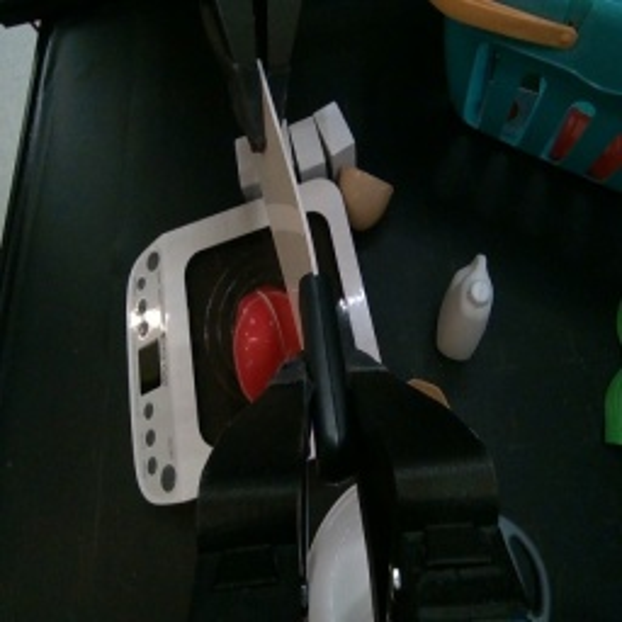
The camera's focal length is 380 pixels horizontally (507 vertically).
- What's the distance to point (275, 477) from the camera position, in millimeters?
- 73 mm
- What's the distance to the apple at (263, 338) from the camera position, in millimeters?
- 246 mm
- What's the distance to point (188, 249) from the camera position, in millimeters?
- 309 mm
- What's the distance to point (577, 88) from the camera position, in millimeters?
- 258 mm
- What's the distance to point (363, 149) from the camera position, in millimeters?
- 362 mm
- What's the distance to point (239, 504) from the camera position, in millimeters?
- 71 mm
